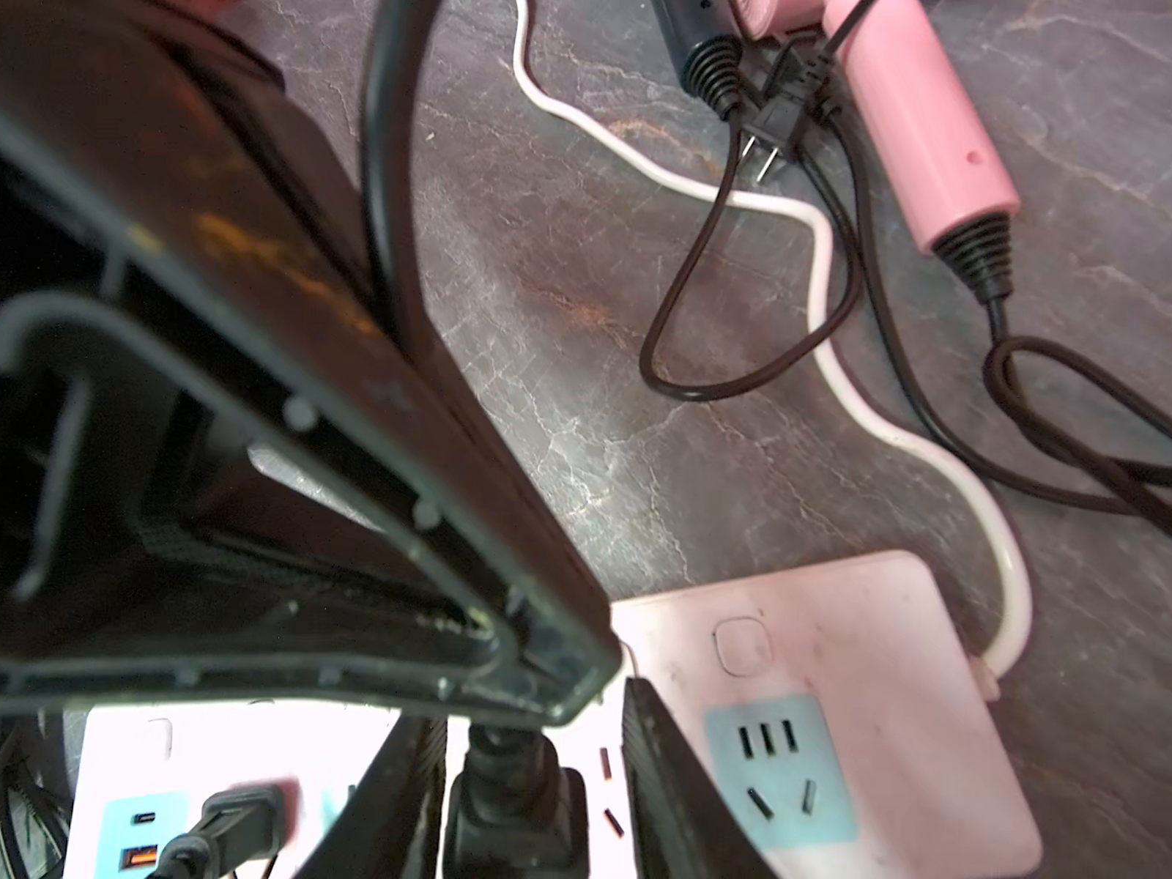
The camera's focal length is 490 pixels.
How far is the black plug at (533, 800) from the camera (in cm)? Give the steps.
Physical size ≈ 2.2 cm
Opposite edges: (450, 800), (585, 800)
Apparent size = 585 − 450 = 135 px
Depth = focal length × physical size / apparent size = 490 × 2.2 / 135 = 8.0 cm
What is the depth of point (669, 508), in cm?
20.1
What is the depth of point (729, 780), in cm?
14.3
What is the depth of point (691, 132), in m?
0.262
